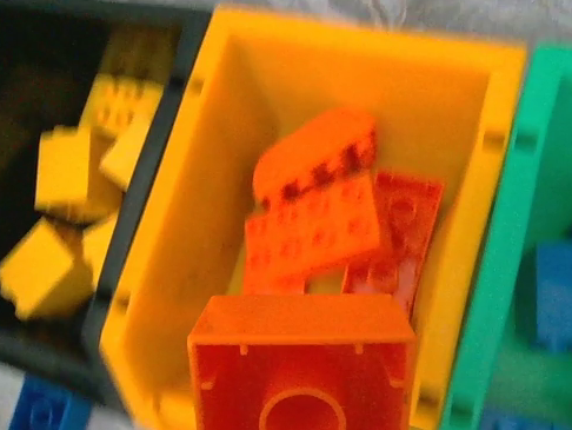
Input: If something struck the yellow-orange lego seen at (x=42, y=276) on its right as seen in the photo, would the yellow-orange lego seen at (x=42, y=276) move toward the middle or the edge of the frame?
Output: the edge
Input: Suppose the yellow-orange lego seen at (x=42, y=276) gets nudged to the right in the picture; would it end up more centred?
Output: yes
